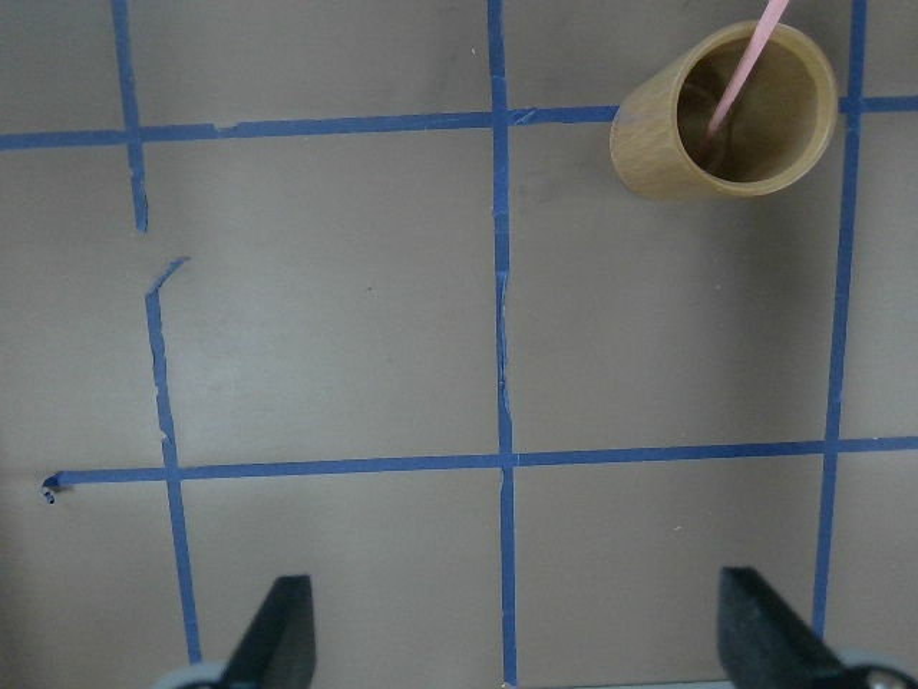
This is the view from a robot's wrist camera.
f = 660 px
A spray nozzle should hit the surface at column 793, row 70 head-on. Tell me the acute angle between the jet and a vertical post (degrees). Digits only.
84
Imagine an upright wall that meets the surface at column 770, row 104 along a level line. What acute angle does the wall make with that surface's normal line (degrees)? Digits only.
90
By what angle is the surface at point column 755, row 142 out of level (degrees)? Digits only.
89
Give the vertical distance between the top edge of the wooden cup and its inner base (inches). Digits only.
4.8
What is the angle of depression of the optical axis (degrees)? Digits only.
79
